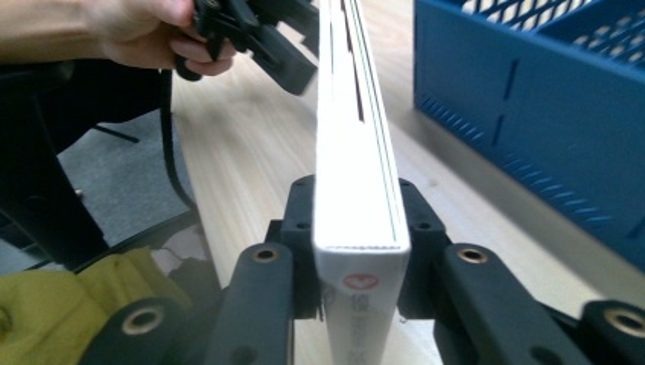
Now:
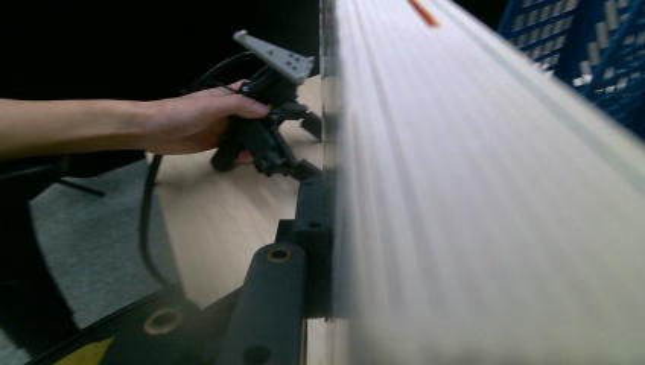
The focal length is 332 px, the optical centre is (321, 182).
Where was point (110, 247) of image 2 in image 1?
[146, 189]
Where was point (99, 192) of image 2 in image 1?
[134, 138]
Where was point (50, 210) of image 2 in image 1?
[91, 156]
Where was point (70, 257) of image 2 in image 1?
[112, 199]
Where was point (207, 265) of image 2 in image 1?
[219, 170]
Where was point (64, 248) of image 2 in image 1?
[106, 190]
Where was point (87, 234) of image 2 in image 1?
[125, 178]
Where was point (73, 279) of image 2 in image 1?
[116, 218]
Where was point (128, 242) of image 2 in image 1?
[163, 185]
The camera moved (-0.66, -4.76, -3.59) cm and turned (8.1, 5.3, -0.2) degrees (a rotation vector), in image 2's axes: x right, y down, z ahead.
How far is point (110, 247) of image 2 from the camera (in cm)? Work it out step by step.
Match in image 1: (146, 189)
Lens distortion: small
Without the rotation = (146, 189) rotated by (-8.1, -5.3, 0.2) degrees = (102, 237)
Parallax in y = 237 - 247 = -10 px
Pixels from centre = 237 - 182 = 55 px
Depth = (focal length * move down - pixels from centre * move ahead) / parallax = (332 * (-4.76) - 55 * (-3.59)) / (-10) = (-1580.32 - (-197.45)) / (-10) = -1382.87 / (-10) = 138.3 cm
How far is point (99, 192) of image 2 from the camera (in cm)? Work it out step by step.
Match in image 1: (134, 138)
Lens distortion: small
Without the rotation = (134, 138) rotated by (-8.1, -5.3, 0.2) degrees = (93, 183)
Parallax in y = 183 - 192 = -9 px, too small to triangulate
Estimated depth ~ 164.3 cm
